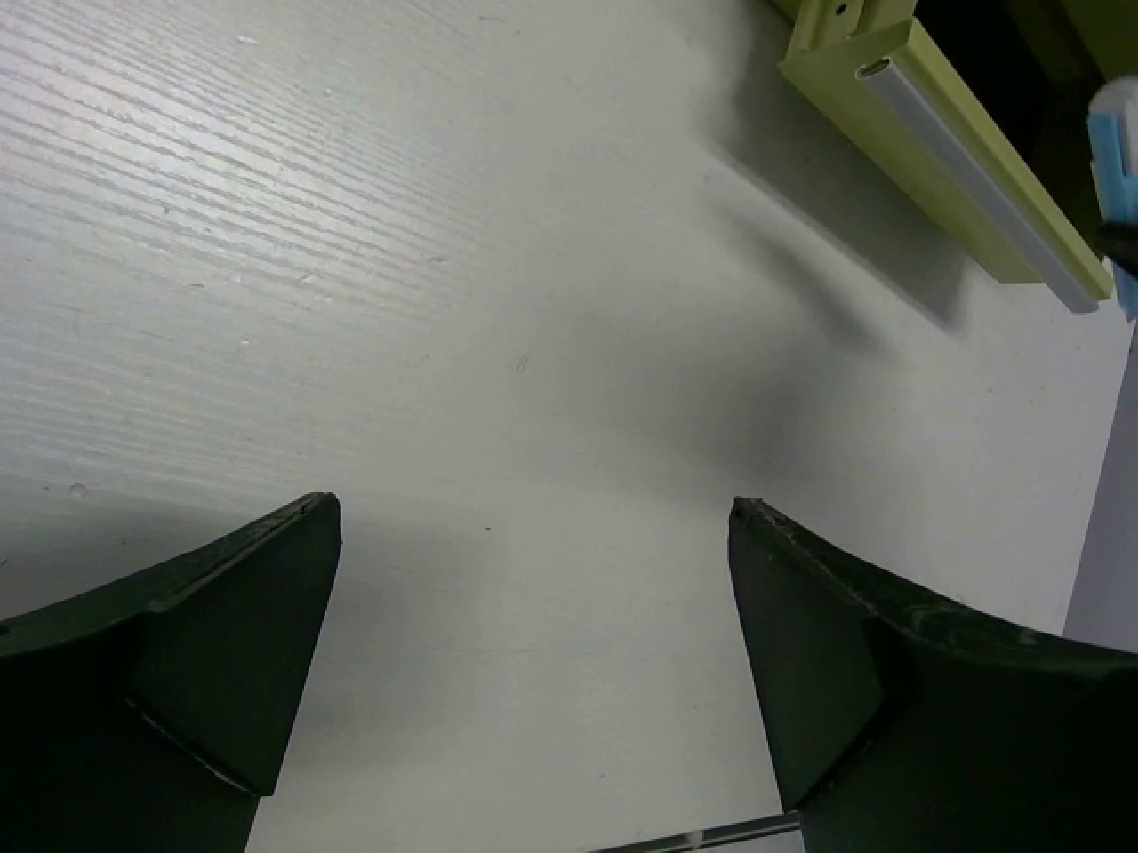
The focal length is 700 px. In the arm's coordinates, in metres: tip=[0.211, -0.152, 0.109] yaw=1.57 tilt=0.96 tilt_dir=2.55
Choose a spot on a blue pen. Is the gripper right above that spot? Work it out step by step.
Blue pen: at (1108, 128)
Where the gripper would land: (355, 453)
Gap right in the image ~ 0.185 m
Gap up in the image ~ 0.099 m
Image right, in the arm's axes = (cos(yaw), sin(yaw)) = (cos(1.57), sin(1.57)) = (0.001, 1.000)
Image up, in the arm's axes = (-sin(yaw), cos(yaw)) = (-1.000, 0.001)
Move = gap right * image right + gap up * image up = 0.185 * (0.001, 1.000) + 0.099 * (-1.000, 0.001) = (-0.099, 0.185) m
Goal = tip + move = (0.211, -0.152) + (-0.099, 0.185) = (0.112, 0.033) m
Distance to move = sqrt((-0.099)**2 + 0.185**2) = 0.210 m
Lined up (within 0.02 m)? 0.210 >= 0.02, so no
